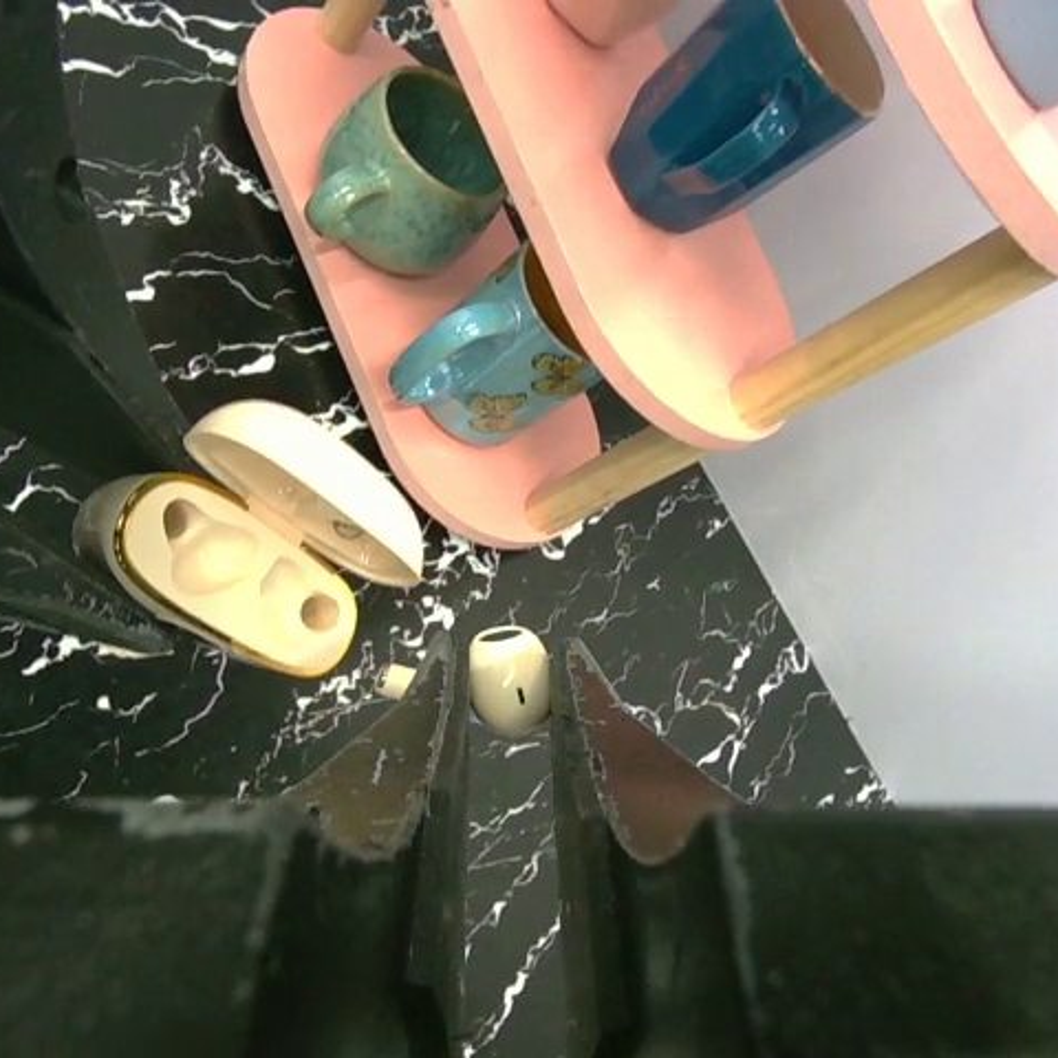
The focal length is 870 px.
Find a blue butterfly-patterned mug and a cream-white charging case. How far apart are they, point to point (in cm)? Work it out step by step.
Blue butterfly-patterned mug: pixel (501, 362), depth ≈ 46.5 cm
Cream-white charging case: pixel (217, 560), depth ≈ 15.3 cm
Offset across the image ≈ 10.7 cm
Depth offset = 46.5 − 15.3 = 31.2 cm
Total distance = √(offset across the image² + depth offset²) = √(10.7² + 31.2²) = 33.0 cm
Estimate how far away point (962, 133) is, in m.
0.278
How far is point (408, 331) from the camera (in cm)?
54.0
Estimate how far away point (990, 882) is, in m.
0.031
